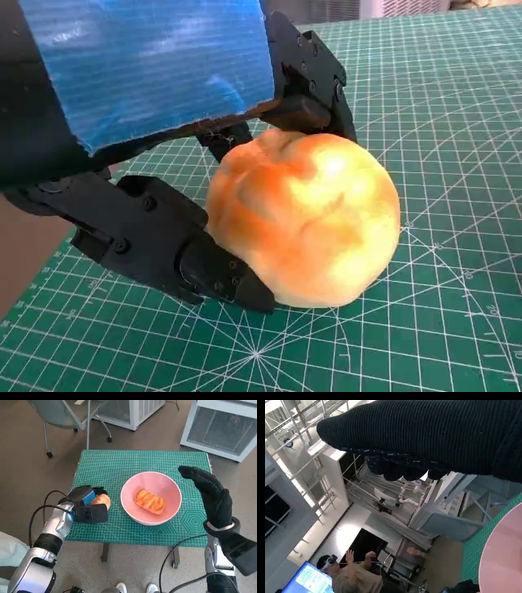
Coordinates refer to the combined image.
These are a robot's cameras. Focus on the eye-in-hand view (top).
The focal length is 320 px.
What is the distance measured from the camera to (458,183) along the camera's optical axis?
0.246 m

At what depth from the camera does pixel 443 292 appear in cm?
19.1

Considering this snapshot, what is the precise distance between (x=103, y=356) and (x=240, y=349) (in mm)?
90

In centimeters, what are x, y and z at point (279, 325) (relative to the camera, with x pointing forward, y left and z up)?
(19.6, -1.2, -7.8)

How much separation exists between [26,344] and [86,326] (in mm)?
42

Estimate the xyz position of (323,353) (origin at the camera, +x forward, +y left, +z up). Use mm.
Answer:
(181, -36, -88)

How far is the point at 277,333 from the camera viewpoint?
0.636ft

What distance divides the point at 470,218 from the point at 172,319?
21.6cm

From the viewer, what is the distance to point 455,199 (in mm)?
236

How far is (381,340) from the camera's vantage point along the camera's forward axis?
0.588 feet

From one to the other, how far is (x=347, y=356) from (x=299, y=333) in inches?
1.14

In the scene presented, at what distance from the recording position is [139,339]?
0.680 ft

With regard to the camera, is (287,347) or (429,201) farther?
(429,201)

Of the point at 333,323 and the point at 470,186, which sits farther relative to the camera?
the point at 470,186

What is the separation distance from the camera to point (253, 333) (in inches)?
7.74

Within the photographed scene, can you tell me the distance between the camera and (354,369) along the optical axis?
172 millimetres

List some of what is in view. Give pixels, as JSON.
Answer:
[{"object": "round bun", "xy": [303, 219]}]
